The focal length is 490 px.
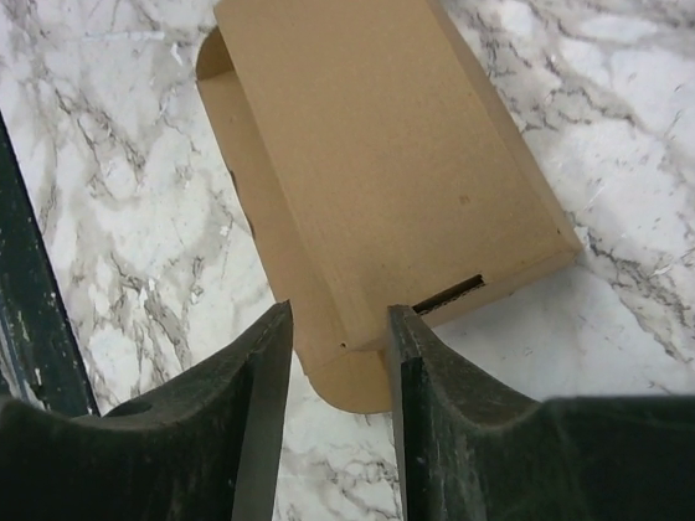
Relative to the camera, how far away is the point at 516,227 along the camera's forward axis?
16.5cm

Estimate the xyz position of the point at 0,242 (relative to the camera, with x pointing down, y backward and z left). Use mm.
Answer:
(-15, -405, 285)

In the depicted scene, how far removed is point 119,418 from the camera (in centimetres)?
6.7

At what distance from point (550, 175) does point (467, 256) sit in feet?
0.233

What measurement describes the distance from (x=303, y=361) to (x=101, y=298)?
181 mm

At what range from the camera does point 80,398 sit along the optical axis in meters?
0.347

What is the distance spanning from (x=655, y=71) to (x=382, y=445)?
20.6cm

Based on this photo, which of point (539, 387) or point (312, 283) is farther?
point (312, 283)

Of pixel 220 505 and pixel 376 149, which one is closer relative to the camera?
pixel 220 505

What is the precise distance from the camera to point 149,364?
316mm

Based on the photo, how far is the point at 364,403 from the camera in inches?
9.17

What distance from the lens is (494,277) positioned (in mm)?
168

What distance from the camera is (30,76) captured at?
40.1 centimetres

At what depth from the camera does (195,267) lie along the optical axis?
0.994ft

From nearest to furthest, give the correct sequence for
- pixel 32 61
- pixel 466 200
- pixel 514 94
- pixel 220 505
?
pixel 220 505, pixel 466 200, pixel 514 94, pixel 32 61

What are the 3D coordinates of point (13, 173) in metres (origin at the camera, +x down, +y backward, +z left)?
(-0.072, -0.405, 0.276)

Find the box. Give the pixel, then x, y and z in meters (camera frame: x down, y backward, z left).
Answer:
(384, 139), at (-0.047, -0.190, -0.014)

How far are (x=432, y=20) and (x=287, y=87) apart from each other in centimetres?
6.8
